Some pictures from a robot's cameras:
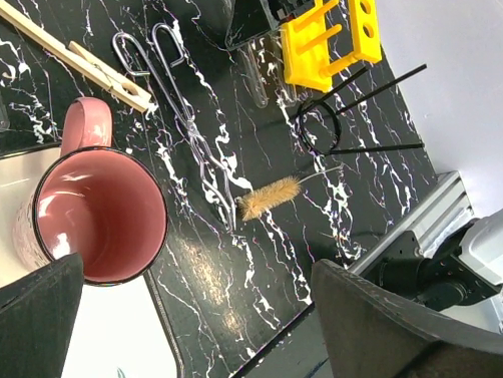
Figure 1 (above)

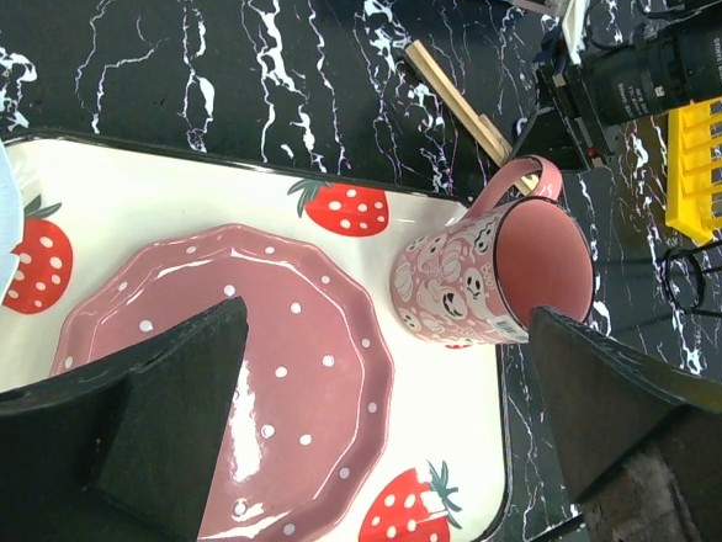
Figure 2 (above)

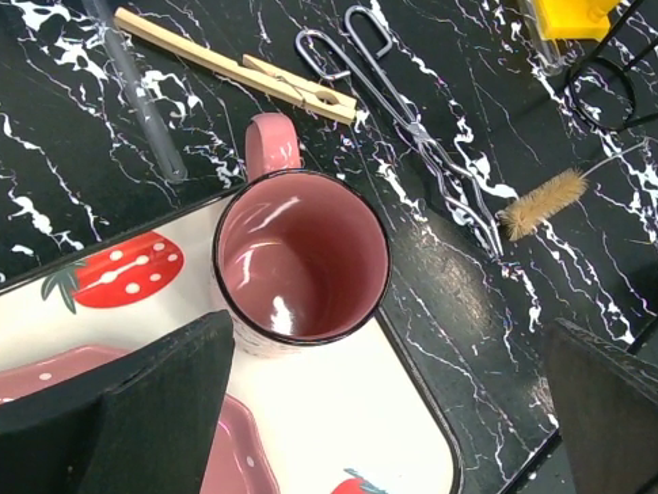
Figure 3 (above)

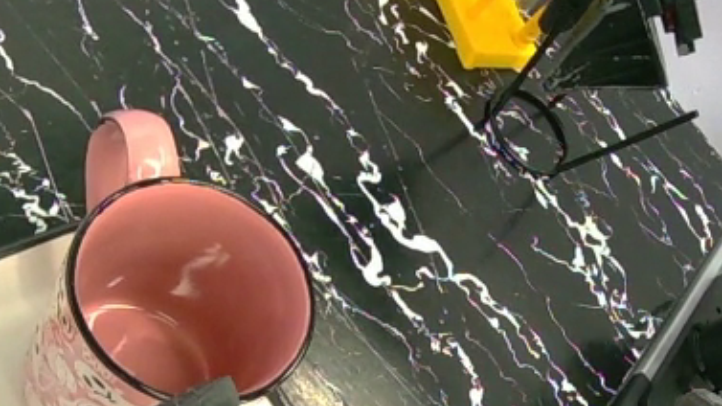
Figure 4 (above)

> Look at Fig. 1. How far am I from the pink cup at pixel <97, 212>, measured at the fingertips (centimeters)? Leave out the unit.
21.5
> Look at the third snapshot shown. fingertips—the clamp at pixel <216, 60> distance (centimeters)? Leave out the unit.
30.5
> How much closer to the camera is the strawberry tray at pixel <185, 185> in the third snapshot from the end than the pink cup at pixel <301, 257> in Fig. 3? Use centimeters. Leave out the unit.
6.2
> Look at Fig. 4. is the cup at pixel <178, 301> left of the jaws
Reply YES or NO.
YES
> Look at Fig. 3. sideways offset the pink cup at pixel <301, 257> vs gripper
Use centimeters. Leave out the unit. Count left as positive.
6.4
